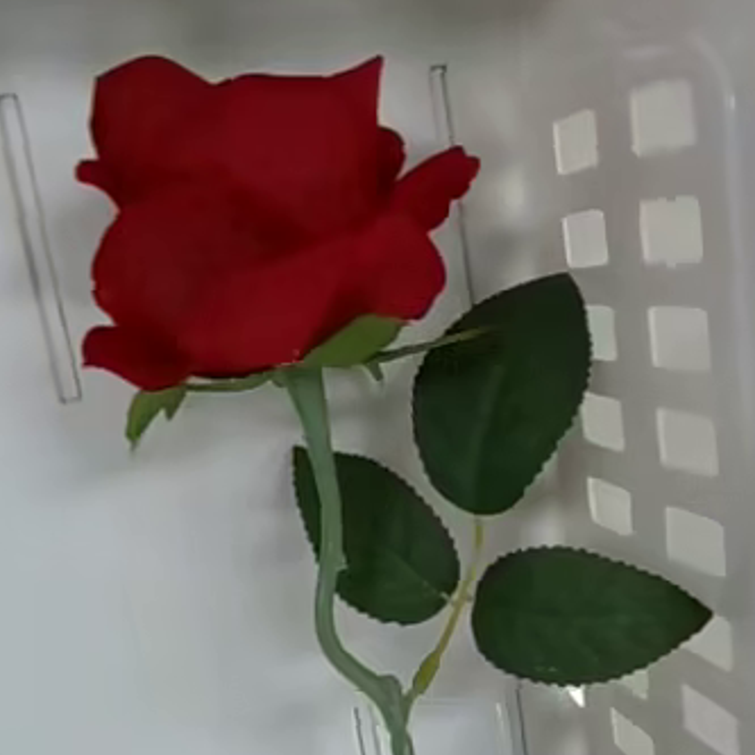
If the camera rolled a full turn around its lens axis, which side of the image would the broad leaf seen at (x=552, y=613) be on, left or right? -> Right
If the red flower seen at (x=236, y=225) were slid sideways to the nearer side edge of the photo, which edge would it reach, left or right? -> Left
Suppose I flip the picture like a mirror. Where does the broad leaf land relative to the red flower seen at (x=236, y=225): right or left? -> Left
